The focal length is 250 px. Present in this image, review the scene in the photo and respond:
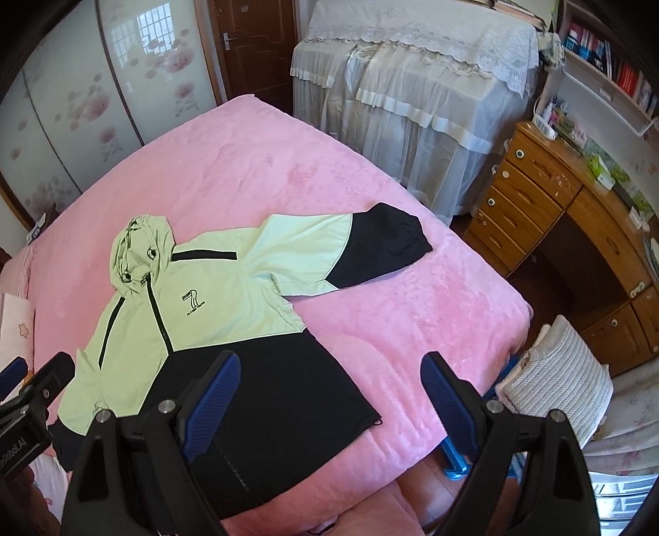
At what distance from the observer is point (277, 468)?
34.2 centimetres

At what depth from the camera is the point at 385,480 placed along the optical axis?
35.8 cm

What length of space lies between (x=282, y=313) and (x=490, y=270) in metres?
0.489

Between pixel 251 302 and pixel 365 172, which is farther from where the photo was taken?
pixel 365 172

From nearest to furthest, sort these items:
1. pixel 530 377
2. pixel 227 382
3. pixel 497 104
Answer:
1. pixel 227 382
2. pixel 530 377
3. pixel 497 104

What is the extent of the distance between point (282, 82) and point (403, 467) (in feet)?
10.838

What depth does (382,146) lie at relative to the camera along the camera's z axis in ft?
3.747

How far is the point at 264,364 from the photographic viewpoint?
1.415ft

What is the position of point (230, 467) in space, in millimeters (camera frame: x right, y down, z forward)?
(-178, 329, 336)

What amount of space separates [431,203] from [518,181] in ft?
1.576

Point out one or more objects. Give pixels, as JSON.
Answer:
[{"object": "knitted cushion", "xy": [556, 379]}]

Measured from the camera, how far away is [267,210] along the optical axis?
0.629m

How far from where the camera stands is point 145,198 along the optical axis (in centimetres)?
72.7

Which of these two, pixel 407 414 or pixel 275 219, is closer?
pixel 407 414

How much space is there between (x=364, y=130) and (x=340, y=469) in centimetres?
140.2

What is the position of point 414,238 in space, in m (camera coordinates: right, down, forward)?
(0.194, -0.105, 0.558)

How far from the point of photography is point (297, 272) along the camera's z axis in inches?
20.40

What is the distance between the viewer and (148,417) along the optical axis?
62 mm
